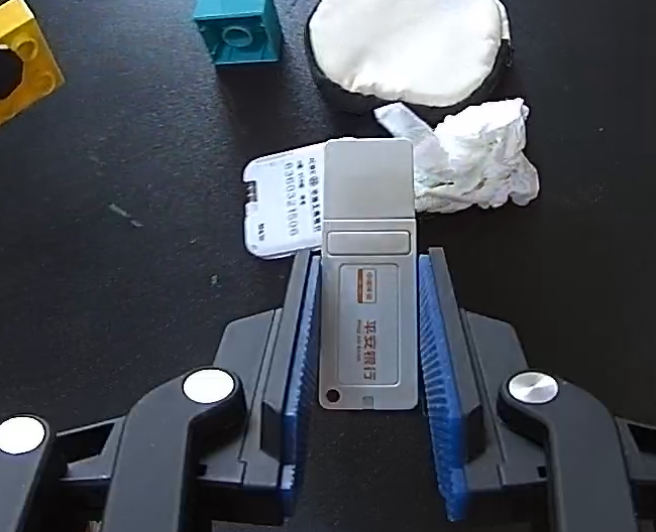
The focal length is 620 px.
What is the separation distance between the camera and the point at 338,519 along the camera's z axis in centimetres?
19.3

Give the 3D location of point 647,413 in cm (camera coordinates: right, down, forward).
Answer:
(10.4, 5.5, 18.7)

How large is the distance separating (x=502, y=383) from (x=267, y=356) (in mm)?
34

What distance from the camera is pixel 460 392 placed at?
0.271ft

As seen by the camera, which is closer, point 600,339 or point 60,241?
point 600,339

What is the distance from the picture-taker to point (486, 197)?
8.04 inches

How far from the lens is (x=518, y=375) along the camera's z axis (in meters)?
0.085

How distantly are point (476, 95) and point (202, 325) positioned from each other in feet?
0.439

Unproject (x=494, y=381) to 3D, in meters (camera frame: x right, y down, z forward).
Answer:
(0.024, 0.017, 0.087)

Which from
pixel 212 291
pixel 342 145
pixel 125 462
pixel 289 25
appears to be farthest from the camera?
pixel 289 25

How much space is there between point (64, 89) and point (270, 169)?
129mm

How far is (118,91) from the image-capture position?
0.272m

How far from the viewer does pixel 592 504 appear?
0.062 m

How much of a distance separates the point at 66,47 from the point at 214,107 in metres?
0.102

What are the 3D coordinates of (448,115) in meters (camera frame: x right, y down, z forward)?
(0.045, -0.056, 0.225)

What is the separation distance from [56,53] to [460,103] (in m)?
0.210

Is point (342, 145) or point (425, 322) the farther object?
point (342, 145)

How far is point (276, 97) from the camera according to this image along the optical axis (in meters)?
0.256

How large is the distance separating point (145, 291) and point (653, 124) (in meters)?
0.211

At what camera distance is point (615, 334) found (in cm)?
19.8

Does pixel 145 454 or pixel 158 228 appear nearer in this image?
pixel 145 454

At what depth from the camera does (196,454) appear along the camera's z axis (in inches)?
2.97

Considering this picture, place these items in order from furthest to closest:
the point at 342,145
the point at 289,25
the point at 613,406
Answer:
the point at 289,25, the point at 613,406, the point at 342,145
